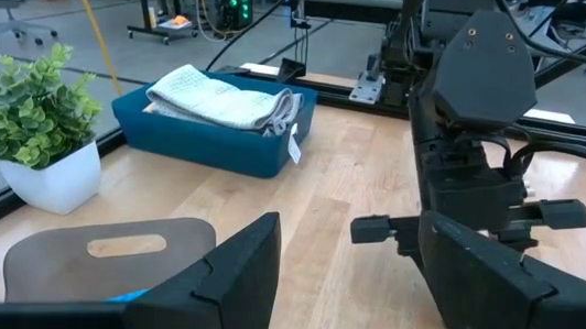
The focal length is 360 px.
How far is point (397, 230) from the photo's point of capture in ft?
1.02

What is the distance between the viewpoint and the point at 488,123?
0.21 m

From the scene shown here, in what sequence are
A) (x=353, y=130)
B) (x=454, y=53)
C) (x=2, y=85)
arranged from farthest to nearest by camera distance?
(x=353, y=130) → (x=2, y=85) → (x=454, y=53)

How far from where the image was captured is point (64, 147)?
380mm

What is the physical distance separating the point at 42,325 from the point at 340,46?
3865mm

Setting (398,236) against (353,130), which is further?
(353,130)

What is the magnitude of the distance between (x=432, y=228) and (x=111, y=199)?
42.7 cm

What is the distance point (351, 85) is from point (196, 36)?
12.958 ft

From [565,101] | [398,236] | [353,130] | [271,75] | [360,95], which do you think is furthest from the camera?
[565,101]

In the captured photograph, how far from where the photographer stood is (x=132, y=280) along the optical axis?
0.33m

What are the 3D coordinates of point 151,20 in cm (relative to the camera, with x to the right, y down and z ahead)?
(-163.5, -167.4, 420.6)

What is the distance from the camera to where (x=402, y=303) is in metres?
0.32

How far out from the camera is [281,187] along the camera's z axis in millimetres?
465

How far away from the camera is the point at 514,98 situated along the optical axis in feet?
0.69

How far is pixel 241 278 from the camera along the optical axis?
0.227ft

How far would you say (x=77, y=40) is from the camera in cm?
401.1

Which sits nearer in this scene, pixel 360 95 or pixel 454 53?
pixel 454 53

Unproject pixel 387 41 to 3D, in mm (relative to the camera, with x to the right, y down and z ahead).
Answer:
(164, -214, 606)

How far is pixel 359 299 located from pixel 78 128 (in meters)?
0.34

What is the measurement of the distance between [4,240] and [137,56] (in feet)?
11.77

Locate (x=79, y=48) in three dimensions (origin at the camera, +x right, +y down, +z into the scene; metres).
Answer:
(-2.166, -1.180, 3.734)

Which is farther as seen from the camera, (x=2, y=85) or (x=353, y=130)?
(x=353, y=130)

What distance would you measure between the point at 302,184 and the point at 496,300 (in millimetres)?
408
